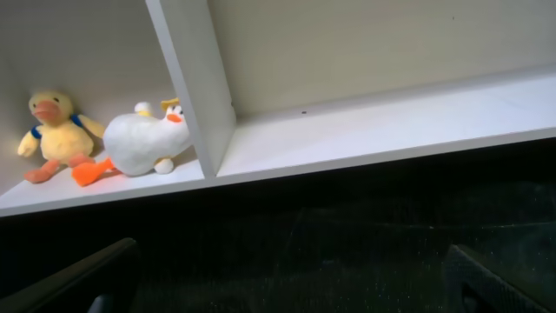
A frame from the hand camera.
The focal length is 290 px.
After spinning the image half a turn, is the yellow duck on the right-hand side?

Yes.

Which half of a non-mirrored copy of this photo contains the yellow duck, left or right?

Left.

